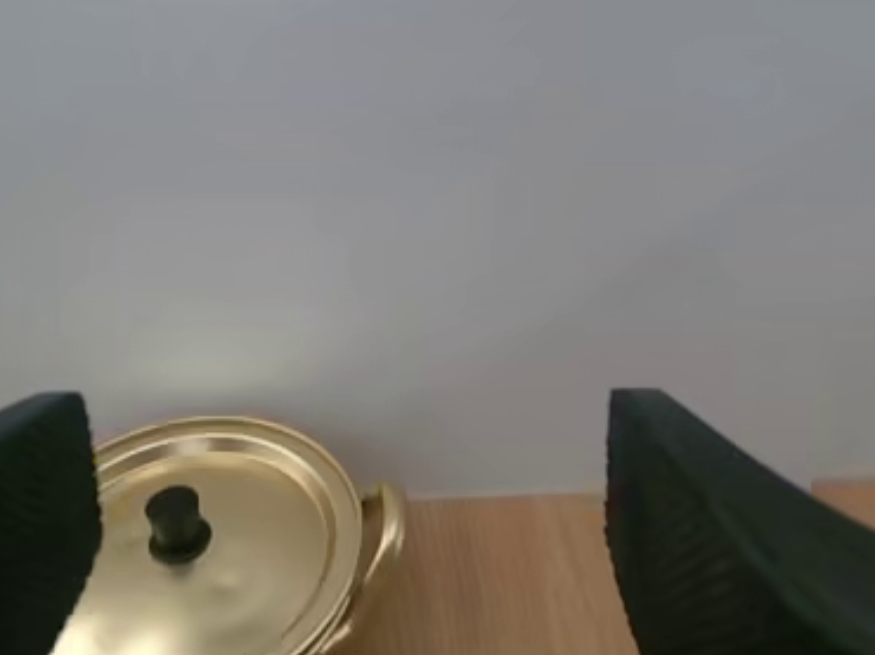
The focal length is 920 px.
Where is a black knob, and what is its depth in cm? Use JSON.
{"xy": [176, 521], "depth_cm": 40.1}
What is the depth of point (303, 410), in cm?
50.1
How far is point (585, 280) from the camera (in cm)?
46.8
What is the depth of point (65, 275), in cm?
45.3
